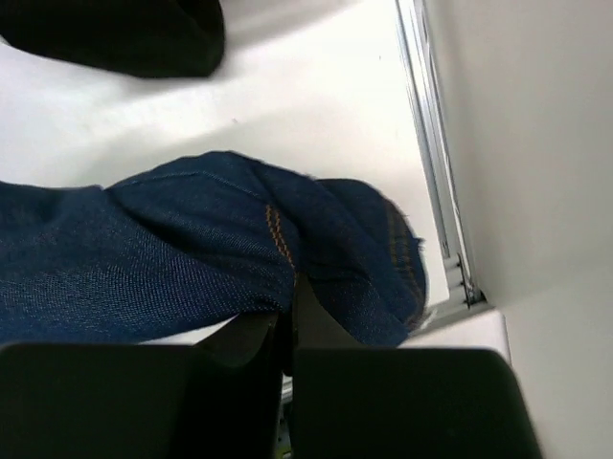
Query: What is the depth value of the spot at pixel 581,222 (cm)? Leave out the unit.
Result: 31.3
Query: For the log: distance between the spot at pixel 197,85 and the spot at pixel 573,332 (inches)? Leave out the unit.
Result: 17.9
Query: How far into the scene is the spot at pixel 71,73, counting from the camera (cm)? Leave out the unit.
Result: 35.3
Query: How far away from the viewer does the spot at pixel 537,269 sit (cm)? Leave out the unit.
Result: 39.4
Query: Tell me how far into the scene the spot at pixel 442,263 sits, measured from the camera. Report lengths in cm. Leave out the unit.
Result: 48.1
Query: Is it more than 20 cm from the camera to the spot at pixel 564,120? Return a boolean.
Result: True
